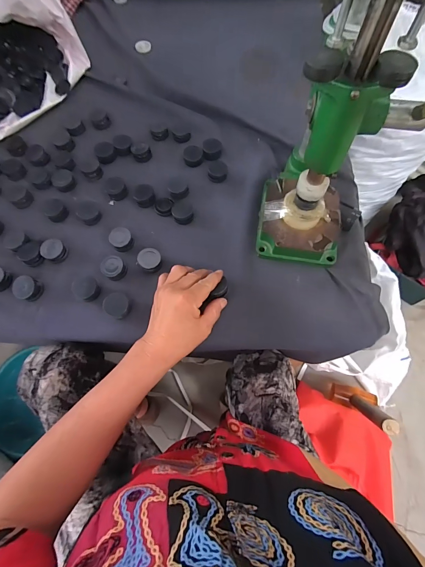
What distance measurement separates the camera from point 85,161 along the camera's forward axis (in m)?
0.543

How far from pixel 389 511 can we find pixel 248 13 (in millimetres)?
1195

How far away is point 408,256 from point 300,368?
0.424 m

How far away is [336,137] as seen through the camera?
317 millimetres

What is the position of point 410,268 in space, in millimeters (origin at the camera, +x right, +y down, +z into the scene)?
(544, -41, 828)

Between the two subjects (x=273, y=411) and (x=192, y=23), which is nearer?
(x=273, y=411)

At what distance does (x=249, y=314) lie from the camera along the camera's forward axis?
425 millimetres

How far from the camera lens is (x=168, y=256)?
458 millimetres

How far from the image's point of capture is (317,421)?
715 millimetres

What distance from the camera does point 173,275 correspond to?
39.3 cm

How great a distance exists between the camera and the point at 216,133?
559 millimetres

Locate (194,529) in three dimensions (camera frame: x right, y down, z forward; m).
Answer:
(-0.012, 0.174, 0.213)

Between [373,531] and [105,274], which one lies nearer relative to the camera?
[373,531]

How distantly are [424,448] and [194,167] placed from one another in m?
0.886

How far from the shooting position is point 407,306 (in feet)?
3.047

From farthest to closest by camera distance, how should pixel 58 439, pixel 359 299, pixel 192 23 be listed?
pixel 192 23 → pixel 359 299 → pixel 58 439

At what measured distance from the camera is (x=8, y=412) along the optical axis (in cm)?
78.3

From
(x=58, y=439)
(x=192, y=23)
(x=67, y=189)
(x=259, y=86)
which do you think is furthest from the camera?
(x=192, y=23)

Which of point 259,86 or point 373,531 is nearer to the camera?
point 373,531

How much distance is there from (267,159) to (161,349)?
380 mm

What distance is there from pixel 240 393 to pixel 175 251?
23.4 cm

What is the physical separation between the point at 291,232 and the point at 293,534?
1.107 feet

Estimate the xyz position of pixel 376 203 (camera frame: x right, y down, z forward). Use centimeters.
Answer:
(48.7, -23.6, 89.1)
